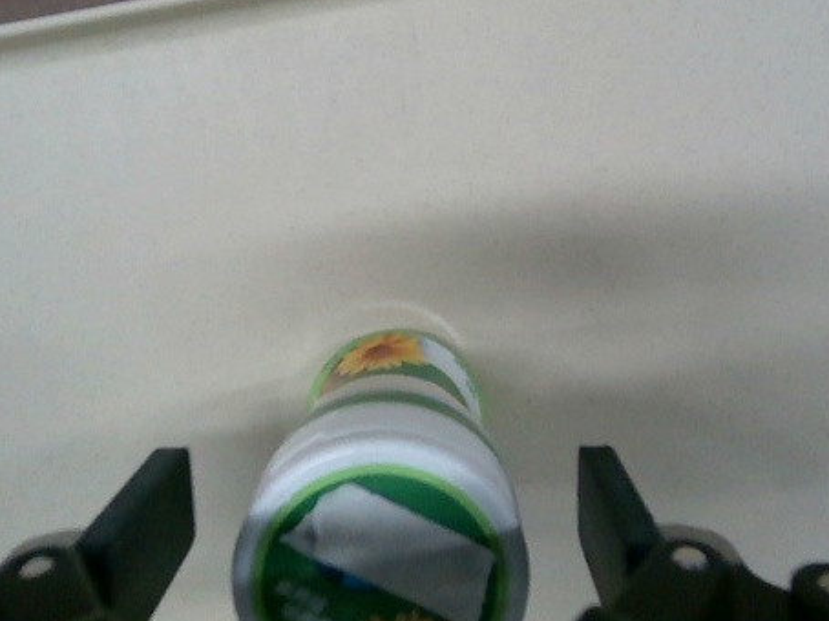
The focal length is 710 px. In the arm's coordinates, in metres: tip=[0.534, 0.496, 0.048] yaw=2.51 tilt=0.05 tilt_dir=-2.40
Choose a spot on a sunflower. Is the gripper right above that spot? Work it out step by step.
Sunflower: pixel (389, 349)
Where the gripper would land: (387, 456)
Error right in the picture ≈ -0.001 m
Error up in the picture ≈ 0.015 m
Picture right, in the arm's axes = (cos(yaw), sin(yaw)) = (cos(2.51), sin(2.51)) = (-0.807, 0.590)
Picture up, in the arm's axes = (-sin(yaw), cos(yaw)) = (-0.590, -0.807)
Move = error right * picture right + error up * picture up = -0.001 * (-0.807, 0.590) + 0.015 * (-0.590, -0.807) = (-0.008, -0.013) m
New position = tip + move = (0.534, 0.496) + (-0.008, -0.013) = (0.526, 0.483) m
Length of the move = sqrt((-0.008)^2 + (-0.013)^2) = 0.015 m
Lined up (within 0.02 m)? 0.015 < 0.02, so yes
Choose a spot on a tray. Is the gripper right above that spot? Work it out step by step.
Tray: pixel (652, 148)
Where the gripper would land: (387, 456)
Error right in the picture ≈ 0.075 m
Error up in the picture ≈ 0.066 m
Picture right, in the arm's axes = (cos(yaw), sin(yaw)) = (cos(2.51), sin(2.51)) = (-0.807, 0.590)
Picture up, in the arm's axes = (-sin(yaw), cos(yaw)) = (-0.590, -0.807)
Move = error right * picture right + error up * picture up = 0.075 * (-0.807, 0.590) + 0.066 * (-0.590, -0.807) = (-0.099, -0.009) m
New position = tip + move = (0.534, 0.496) + (-0.099, -0.009) = (0.435, 0.487) m
Length of the move = sqrt((-0.099)^2 + (-0.009)^2) = 0.099 m
Lined up (within 0.02 m)? 0.099 >= 0.02, so no
